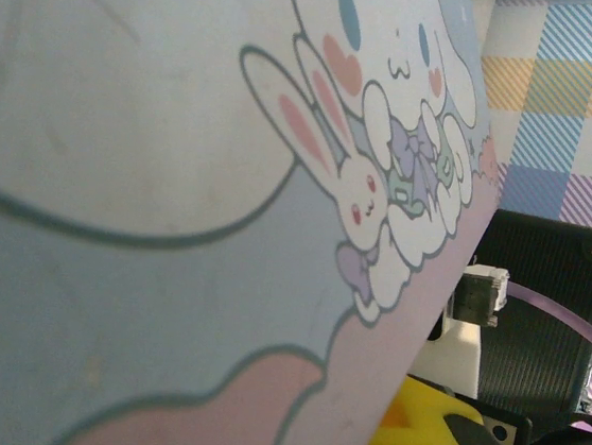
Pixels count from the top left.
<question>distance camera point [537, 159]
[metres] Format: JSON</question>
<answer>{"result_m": 0.670}</answer>
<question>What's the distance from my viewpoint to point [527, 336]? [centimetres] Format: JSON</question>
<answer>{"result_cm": 47.6}</answer>
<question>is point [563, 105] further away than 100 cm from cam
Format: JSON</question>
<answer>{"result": false}</answer>
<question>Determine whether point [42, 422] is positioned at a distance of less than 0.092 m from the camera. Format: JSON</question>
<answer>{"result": true}</answer>
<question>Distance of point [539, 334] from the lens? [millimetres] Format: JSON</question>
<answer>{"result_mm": 470}</answer>
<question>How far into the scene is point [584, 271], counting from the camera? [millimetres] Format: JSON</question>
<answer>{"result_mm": 446}</answer>
